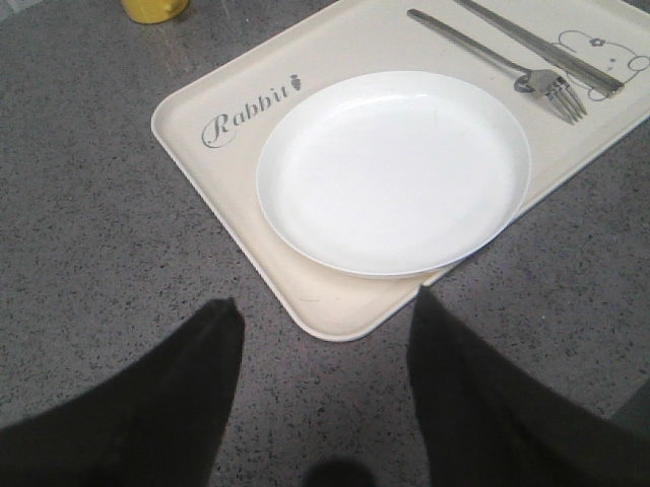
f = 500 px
How long would a straight line from the point at (325,413) to the point at (469,321) be? I need it in cm. Roughly is fine.
=> around 10 cm
What's the z-distance of the point at (450,353) from the camera? I need it in cm. Roughly is fine.
=> around 10 cm
What distance separates the point at (450,353) from the point at (39,202)? I need it in cm. Roughly is fine.
=> around 39 cm
What's the additional depth of the point at (39,202) compared with the point at (469,321)? I need it in cm. Roughly is fine.
=> around 9 cm
Calculate the distance from the point at (132,401) to the point at (532,334). I need it in cm. Roughly is fine.
=> around 27 cm
I'd like the distance from the camera to the point at (325,413). I need it in cm. Roughly is fine.
=> around 28 cm
The point at (503,56) — depth? I need it in cm. Roughly is fine.
=> around 42 cm
